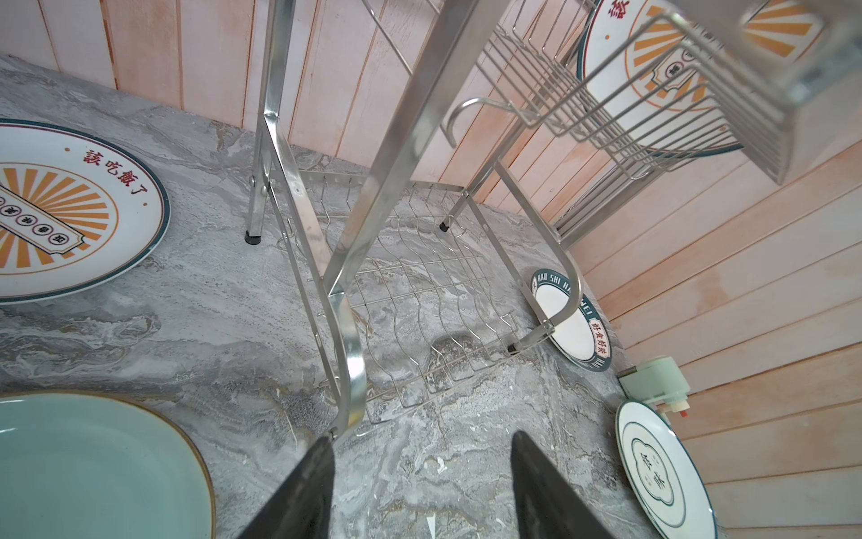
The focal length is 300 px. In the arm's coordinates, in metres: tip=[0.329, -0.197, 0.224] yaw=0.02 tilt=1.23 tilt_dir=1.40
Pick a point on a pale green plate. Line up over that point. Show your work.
Pale green plate: pixel (93, 466)
Going straight down, the gripper lands at: (290, 518)
Offset right in the image ≈ -0.133 m
Offset up in the image ≈ 0.022 m
Image right, in the arm's axes = (cos(yaw), sin(yaw)) = (cos(0.02), sin(0.02)) = (1.000, 0.020)
Image up, in the arm's axes = (-sin(yaw), cos(yaw)) = (-0.020, 1.000)
Move = offset right × image right + offset up × image up = -0.133 × (1.000, 0.020) + 0.022 × (-0.020, 1.000) = (-0.133, 0.019) m
New position = tip + move = (0.329, -0.197) + (-0.133, 0.019) = (0.196, -0.178) m
Distance to move = √((-0.133)² + 0.019²) = 0.134 m
Lined up to begin with (within 0.02 m)? 0.134 ≥ 0.02, so no
